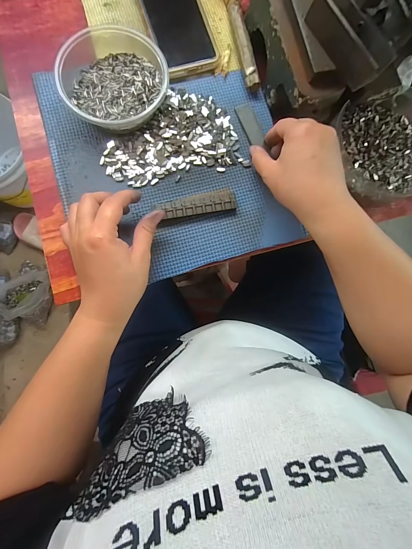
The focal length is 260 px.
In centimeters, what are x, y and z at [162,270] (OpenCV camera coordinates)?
(-5.0, -0.6, 29.6)

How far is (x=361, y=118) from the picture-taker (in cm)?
33.3

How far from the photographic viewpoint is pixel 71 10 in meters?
0.315

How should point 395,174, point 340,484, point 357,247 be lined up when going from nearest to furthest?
point 340,484 < point 357,247 < point 395,174

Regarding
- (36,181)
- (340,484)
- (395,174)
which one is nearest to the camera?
(340,484)

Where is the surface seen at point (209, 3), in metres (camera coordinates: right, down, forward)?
(0.005, -0.364, 0.330)

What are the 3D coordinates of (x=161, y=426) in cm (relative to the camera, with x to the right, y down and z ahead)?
(-3.4, 11.3, 20.1)

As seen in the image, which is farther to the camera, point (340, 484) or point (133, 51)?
point (133, 51)

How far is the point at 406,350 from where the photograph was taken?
0.906 ft

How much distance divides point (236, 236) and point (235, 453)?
211 mm

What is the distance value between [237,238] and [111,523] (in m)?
0.262

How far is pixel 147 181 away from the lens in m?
0.299

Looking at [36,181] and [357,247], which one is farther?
[36,181]

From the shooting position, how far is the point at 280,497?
6.55 inches

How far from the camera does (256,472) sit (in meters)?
0.173

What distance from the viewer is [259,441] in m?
0.186

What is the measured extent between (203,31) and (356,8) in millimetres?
174

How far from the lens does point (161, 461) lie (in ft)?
0.585

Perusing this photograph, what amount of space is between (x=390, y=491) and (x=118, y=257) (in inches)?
9.44

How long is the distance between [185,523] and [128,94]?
374 millimetres

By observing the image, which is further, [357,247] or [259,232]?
[259,232]

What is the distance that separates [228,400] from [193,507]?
0.071m

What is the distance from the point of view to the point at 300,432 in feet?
0.610
